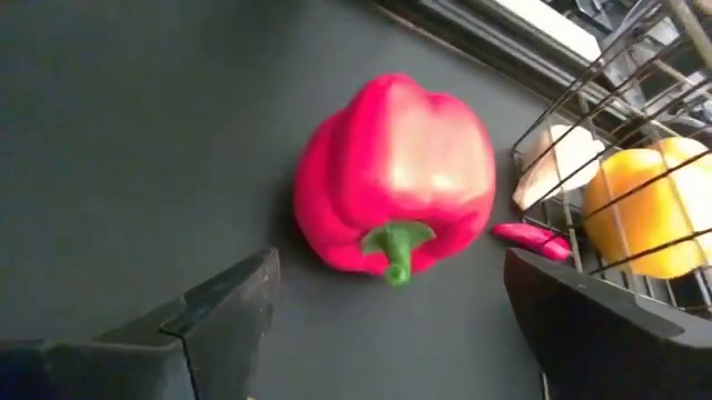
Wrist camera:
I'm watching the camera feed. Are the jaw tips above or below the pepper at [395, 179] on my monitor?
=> below
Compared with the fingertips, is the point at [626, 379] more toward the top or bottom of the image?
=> bottom
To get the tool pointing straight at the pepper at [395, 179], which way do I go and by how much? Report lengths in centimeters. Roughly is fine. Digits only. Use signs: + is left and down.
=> +0, -2
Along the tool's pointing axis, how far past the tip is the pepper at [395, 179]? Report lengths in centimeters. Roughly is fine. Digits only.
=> 2
